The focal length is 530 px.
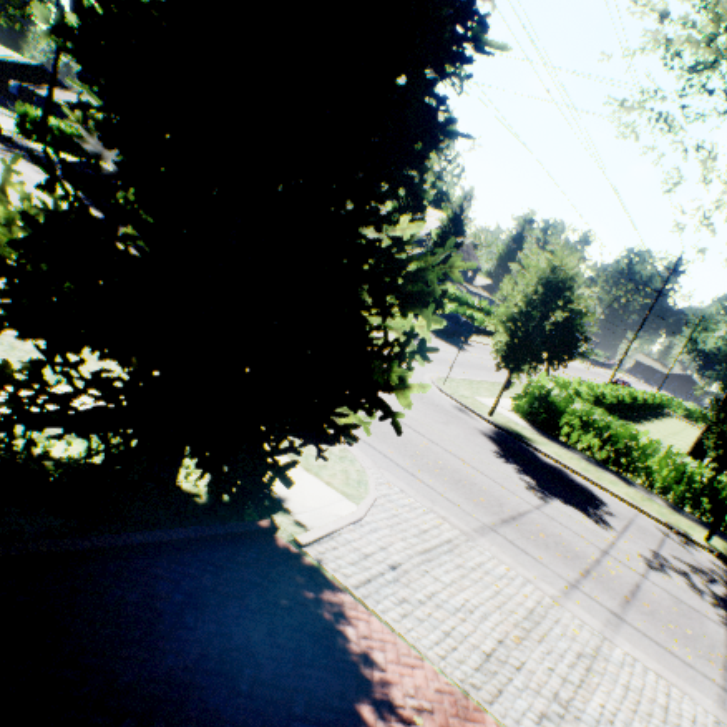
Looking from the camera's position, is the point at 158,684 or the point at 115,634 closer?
the point at 158,684

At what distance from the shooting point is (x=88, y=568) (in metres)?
4.83

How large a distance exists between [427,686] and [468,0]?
6.64 meters

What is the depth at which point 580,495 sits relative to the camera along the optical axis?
14473 mm

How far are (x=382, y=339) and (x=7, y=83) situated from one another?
89.9 m

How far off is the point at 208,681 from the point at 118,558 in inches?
64.6

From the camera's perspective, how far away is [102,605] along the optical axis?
4.46m

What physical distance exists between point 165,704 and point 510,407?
2035 cm

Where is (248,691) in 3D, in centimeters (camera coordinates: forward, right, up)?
(419, -95, -272)

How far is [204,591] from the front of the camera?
5.23m

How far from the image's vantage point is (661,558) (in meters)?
12.1

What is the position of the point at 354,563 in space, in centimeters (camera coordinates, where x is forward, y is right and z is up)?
(712, -11, -279)

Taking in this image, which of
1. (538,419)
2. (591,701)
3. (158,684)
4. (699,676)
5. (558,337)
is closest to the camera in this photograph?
(158,684)

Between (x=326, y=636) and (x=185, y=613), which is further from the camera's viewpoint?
(x=326, y=636)

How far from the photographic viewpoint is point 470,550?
342 inches

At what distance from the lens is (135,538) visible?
544cm

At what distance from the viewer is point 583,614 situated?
8013 millimetres

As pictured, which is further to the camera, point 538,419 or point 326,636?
point 538,419

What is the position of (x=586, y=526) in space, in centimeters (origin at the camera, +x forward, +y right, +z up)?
(1214, 547, -401)

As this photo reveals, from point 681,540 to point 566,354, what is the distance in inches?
265

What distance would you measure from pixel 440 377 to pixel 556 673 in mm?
16525

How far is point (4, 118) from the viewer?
58749 mm

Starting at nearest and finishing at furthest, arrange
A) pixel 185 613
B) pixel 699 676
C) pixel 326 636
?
pixel 185 613 → pixel 326 636 → pixel 699 676
